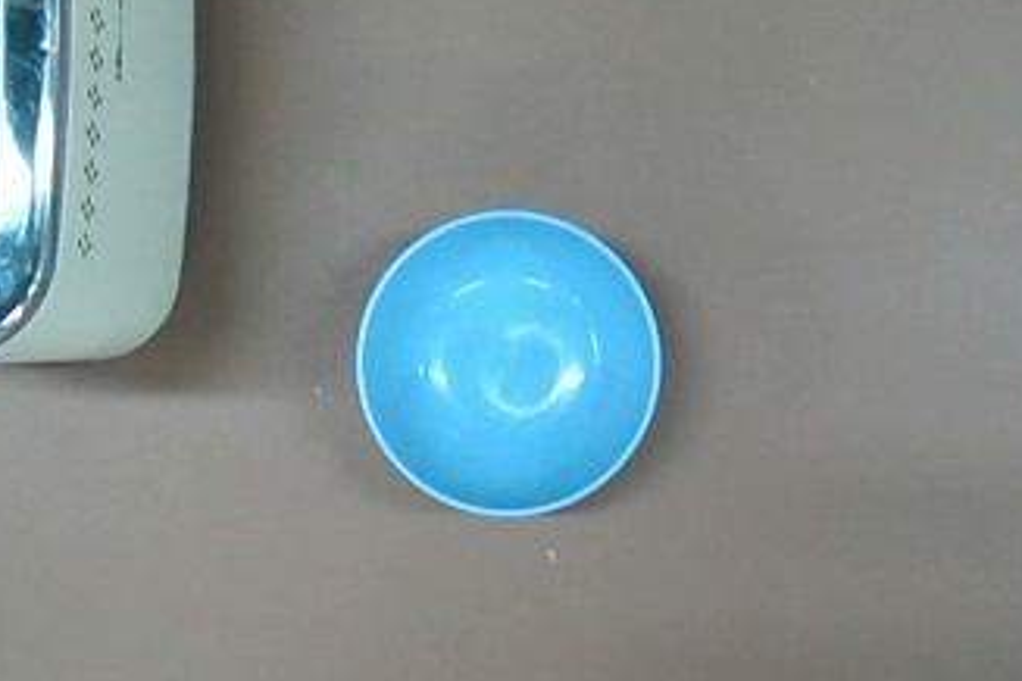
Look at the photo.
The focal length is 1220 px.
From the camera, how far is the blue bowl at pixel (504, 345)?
0.573 metres
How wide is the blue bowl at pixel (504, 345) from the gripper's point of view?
0.137 metres
